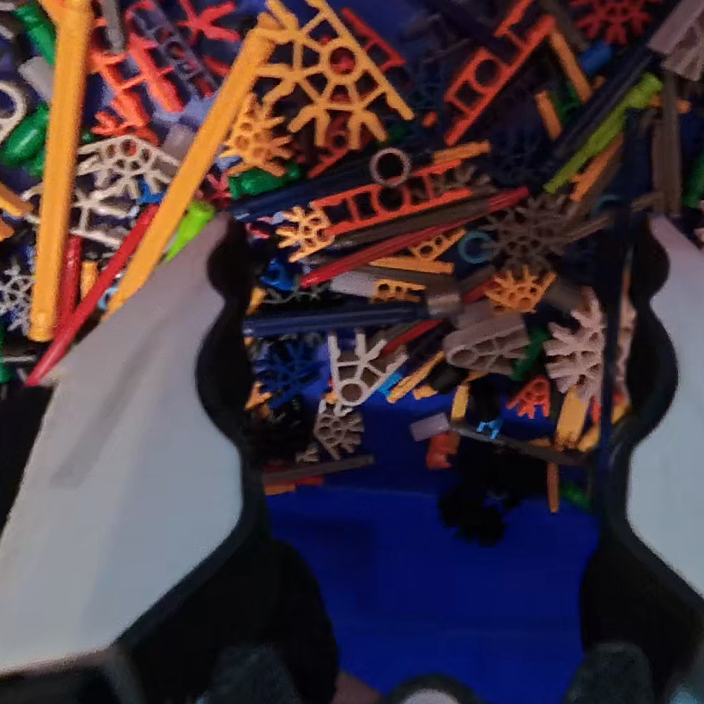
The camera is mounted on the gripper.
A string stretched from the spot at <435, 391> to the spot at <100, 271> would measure 94 millimeters.
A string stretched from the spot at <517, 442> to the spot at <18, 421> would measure 153 millimeters.
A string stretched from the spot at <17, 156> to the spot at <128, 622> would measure 132 millimeters.
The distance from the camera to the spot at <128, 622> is 68 millimeters.
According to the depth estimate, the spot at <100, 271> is 186 millimeters from the camera.
